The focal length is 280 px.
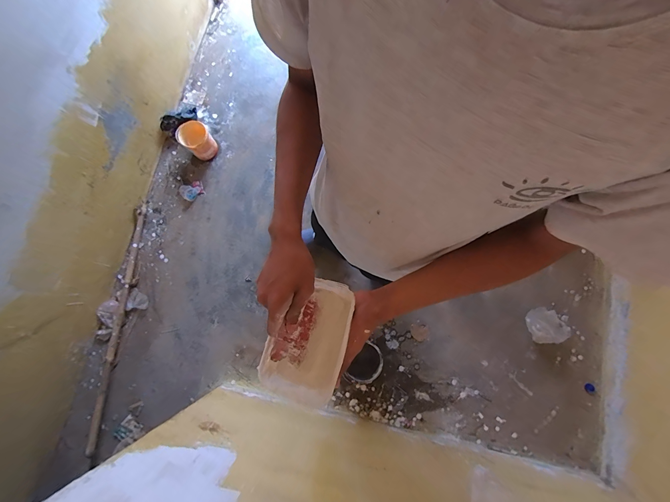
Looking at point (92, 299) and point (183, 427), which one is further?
point (92, 299)

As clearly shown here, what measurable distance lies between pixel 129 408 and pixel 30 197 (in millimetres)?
993

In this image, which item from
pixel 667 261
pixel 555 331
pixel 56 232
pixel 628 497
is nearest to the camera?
pixel 667 261

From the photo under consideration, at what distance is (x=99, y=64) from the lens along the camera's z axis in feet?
3.816

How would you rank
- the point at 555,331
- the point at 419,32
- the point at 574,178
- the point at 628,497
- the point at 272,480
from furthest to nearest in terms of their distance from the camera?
the point at 555,331
the point at 628,497
the point at 272,480
the point at 574,178
the point at 419,32

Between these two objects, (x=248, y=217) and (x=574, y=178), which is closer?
(x=574, y=178)

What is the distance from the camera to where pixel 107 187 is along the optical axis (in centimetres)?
130.7

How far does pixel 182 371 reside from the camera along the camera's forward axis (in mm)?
1374

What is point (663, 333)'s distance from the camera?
3.588ft

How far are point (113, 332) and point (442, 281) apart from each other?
5.106 ft

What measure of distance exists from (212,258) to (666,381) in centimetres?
197.6

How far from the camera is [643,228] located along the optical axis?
0.800ft

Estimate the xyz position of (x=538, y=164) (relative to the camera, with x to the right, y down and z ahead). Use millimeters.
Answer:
(149, -63, 207)

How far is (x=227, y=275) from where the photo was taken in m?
1.480

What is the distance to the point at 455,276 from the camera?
413mm

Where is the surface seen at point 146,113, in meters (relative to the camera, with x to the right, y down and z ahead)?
(-0.967, -0.704, 1.449)

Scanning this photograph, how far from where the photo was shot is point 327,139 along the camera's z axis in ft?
1.175

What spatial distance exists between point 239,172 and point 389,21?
59.92 inches

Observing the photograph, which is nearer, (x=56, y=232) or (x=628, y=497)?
(x=628, y=497)

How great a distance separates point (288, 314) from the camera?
1.223ft

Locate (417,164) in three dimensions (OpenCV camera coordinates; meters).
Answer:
(0.082, -0.087, 0.281)

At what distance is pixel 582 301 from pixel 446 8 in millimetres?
1683

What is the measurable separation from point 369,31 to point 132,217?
1.653 m
